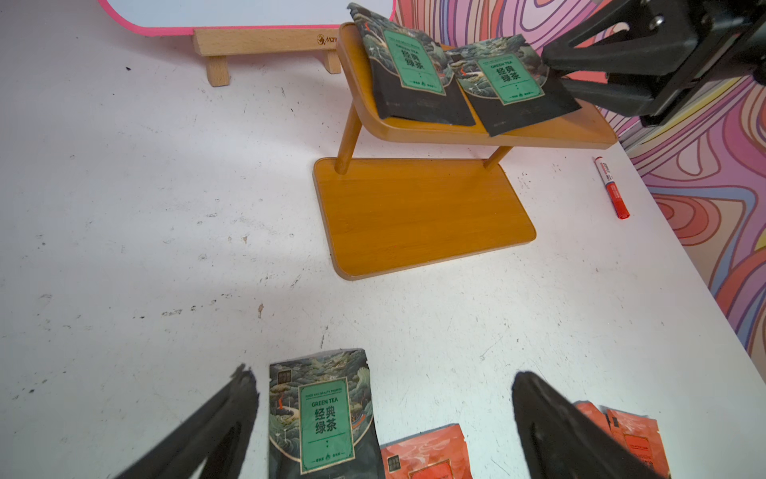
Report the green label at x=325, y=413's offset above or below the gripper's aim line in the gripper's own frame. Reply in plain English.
The TCP, moving up or down in the tool frame to center on the green label at x=325, y=413, needs to go 0.116 m down.
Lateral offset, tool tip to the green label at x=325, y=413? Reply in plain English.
Taken left-right from the claw, the green label at x=325, y=413 is located 0.045 m left.
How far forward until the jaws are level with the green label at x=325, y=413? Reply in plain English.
Only counting the approach direction, the green label at x=325, y=413 is forward of the fingertip plane by 0.061 m.
